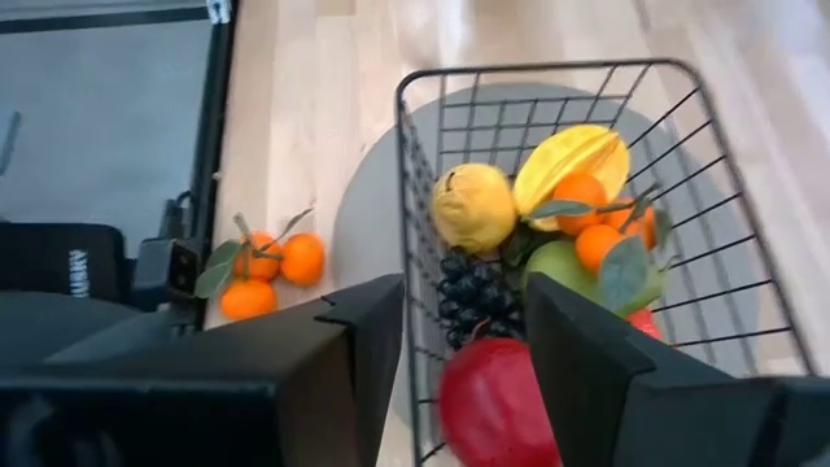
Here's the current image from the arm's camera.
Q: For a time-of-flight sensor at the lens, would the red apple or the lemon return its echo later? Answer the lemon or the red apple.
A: The lemon.
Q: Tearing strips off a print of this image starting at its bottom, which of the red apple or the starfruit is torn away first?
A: The red apple.
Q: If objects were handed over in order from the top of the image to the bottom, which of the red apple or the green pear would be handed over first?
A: The green pear.
